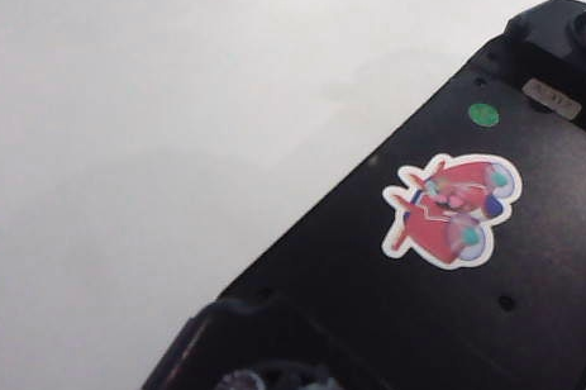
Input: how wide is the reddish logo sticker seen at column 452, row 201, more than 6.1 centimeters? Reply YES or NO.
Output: NO
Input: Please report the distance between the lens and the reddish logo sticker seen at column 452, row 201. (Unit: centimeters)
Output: 16.7 centimeters
